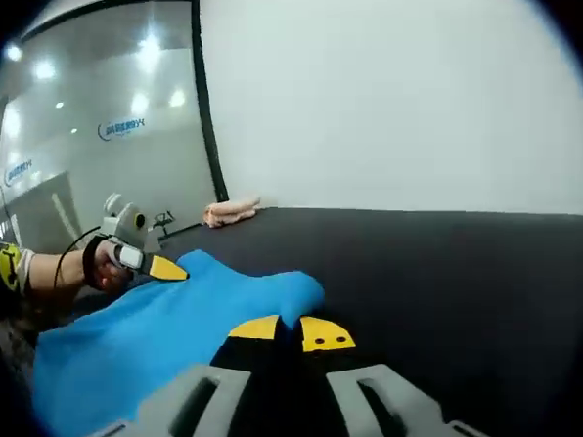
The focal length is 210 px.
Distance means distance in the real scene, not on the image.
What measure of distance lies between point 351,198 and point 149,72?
113.5cm

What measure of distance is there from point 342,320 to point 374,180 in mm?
382

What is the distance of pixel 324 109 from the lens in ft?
1.593

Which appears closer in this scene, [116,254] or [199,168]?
[116,254]

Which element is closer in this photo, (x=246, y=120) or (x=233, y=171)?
(x=246, y=120)

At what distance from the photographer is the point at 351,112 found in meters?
0.435

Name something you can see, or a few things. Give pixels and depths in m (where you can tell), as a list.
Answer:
- blue cloth [166,325]: 0.135 m
- small pink cloth [230,213]: 0.644 m
- glass partition [98,133]

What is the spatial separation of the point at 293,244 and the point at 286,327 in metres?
0.262

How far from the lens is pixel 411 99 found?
1.058 feet

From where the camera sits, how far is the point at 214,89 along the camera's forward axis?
823 mm

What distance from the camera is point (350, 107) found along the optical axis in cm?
43.1

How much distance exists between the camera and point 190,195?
932 mm

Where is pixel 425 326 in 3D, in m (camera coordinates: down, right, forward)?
(0.085, 0.105, 0.121)

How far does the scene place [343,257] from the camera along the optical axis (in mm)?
277

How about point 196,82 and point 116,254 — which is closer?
point 116,254

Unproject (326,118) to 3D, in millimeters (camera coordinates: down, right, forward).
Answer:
(-262, 91, 492)

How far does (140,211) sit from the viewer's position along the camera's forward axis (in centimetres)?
26.5

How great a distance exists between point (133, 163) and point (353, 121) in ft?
2.980
